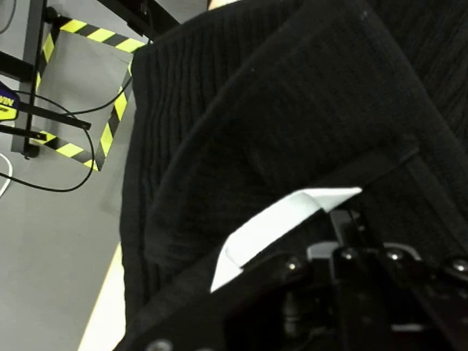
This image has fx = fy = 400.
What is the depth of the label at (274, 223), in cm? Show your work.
Actual span: about 1.4 cm
Edge pixels: (264, 209), (283, 236)
Span in pixels = sqrt((283 - 264)^2 + (236 - 209)^2) = 33 px
Depth = focal length * actual span / span in pixels = 400 * 1.4 / 33 = 17.0 cm
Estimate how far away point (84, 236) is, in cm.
147.5
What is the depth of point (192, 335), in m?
0.090
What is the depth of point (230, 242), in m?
0.171
